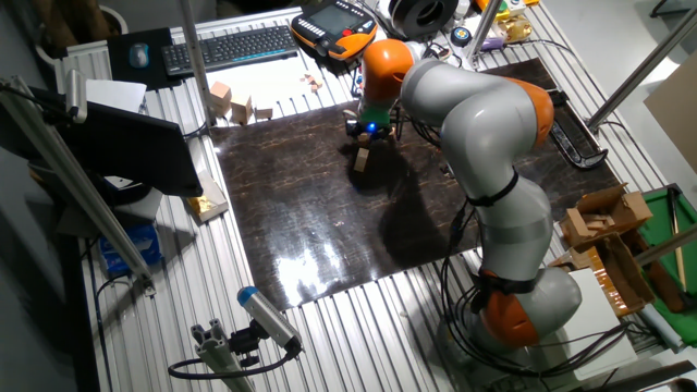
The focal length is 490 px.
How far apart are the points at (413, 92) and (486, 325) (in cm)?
49.4
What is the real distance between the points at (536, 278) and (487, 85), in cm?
37.9
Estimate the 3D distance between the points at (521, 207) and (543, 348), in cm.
30.1
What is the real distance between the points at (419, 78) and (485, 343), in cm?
55.5
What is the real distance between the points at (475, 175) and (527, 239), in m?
0.162
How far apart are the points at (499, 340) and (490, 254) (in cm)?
16.9
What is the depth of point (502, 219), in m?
0.913
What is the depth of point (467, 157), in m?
0.857
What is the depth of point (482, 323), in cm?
98.2
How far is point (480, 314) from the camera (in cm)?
98.5
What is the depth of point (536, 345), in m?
0.962
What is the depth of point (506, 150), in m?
0.860
